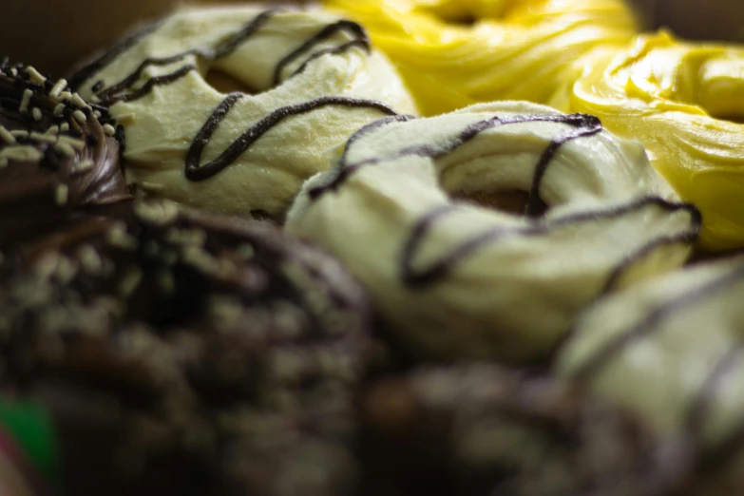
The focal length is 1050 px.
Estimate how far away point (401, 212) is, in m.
0.22
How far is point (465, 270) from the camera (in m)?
0.21
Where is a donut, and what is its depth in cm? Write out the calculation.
Pixel: (499, 247)
Edge pixels: (285, 227), (698, 224)
Apparent size = sqrt((698 - 285)^2 + (227 - 224)^2) = 413 px
Real size ≈ 9.0 cm
Distance from the camera = focal length * real size / apparent size = 1050 * 9.0 / 413 = 22.9 cm
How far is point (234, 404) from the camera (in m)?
0.20
